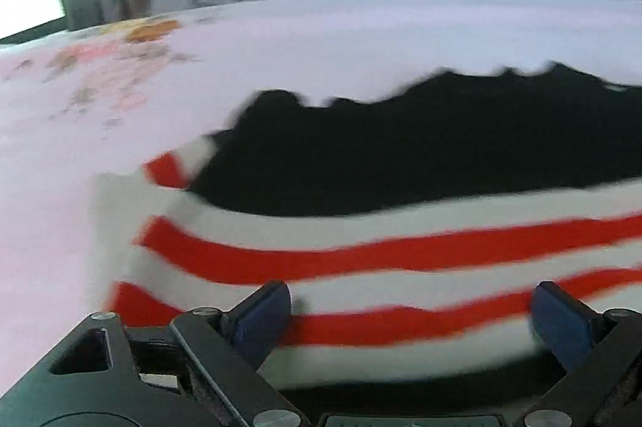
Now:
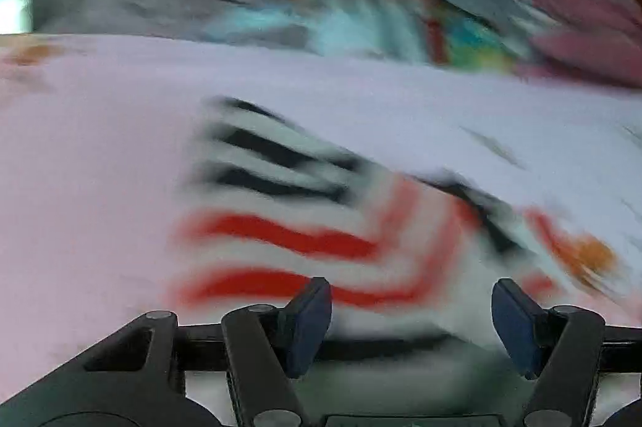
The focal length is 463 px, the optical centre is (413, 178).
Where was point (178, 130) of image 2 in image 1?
[383, 68]
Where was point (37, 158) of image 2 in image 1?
[204, 122]
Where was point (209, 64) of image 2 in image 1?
[373, 9]
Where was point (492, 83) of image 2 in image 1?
out of view
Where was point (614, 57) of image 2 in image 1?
out of view
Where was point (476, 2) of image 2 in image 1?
out of view
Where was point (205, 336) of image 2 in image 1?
on the gripper
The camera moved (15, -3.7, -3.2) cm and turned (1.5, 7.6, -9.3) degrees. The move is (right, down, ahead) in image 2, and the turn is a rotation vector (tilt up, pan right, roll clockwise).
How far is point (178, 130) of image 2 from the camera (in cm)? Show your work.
In image 1: (383, 68)
Lens distortion: too large to triangulate
Depth: about 36.2 cm
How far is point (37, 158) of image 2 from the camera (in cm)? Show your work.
In image 1: (204, 122)
Lens distortion: too large to triangulate
Depth: about 29.1 cm
